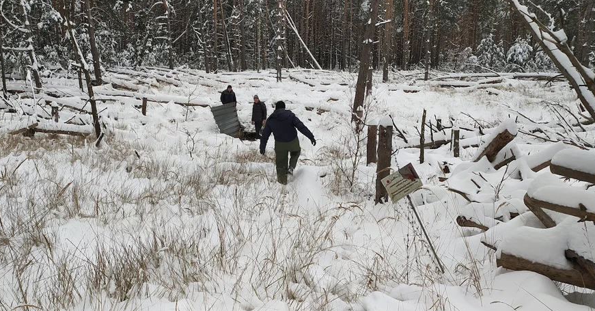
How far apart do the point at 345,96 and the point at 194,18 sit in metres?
23.2

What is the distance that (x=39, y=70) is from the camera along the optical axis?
1637cm

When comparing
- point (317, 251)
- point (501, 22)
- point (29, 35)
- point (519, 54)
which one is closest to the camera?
point (317, 251)

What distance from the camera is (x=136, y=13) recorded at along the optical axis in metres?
24.8

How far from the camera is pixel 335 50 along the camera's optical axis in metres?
36.5

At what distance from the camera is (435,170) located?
18.3 ft

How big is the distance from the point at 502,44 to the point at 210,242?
115ft

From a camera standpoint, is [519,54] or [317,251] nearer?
[317,251]

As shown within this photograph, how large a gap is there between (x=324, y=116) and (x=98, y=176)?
933 cm

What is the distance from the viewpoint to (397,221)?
357 centimetres

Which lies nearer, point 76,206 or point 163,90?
point 76,206

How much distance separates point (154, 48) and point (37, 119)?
21400mm

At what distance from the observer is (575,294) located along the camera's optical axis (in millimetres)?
1961

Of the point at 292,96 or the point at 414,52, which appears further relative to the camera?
the point at 414,52

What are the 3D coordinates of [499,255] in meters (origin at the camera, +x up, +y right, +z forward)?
(-0.65, 1.30, 2.10)

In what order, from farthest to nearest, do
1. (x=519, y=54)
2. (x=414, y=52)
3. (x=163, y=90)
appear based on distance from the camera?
(x=414, y=52) > (x=519, y=54) > (x=163, y=90)

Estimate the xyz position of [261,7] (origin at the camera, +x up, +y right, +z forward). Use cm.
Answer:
(1426, -343, 3179)

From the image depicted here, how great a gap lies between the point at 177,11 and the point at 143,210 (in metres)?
37.0

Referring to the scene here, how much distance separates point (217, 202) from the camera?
13.1 ft

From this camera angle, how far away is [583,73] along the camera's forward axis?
1.30 meters

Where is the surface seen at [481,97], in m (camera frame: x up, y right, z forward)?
(2.74, 8.72, 15.45)

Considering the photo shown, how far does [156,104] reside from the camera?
13.5 metres

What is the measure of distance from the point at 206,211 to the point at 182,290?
66.2 inches
